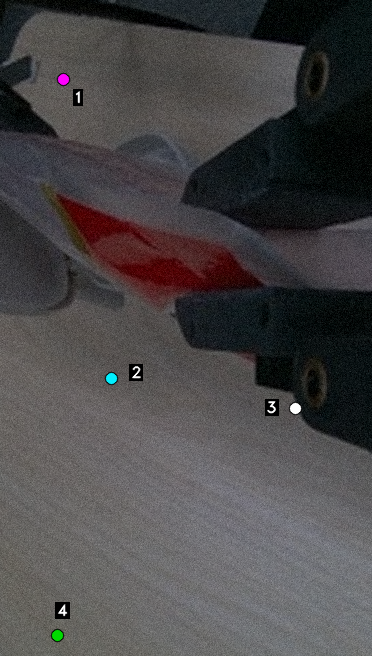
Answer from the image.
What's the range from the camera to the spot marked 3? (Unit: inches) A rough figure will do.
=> approx. 14 inches
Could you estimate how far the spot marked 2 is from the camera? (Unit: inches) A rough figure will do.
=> approx. 17 inches
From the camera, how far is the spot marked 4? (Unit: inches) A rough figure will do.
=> approx. 17 inches
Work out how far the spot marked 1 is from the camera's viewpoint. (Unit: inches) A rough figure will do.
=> approx. 19 inches
